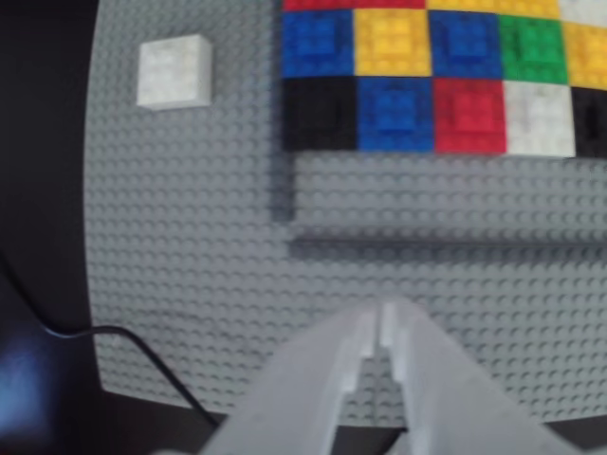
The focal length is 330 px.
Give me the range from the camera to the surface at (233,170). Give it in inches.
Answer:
It's roughly 6.2 in from the lens.
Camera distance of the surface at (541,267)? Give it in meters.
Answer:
That's 0.143 m.
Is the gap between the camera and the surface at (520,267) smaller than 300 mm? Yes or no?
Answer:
yes
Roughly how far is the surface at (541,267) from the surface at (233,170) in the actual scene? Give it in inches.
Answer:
I'd say 5.7 in.
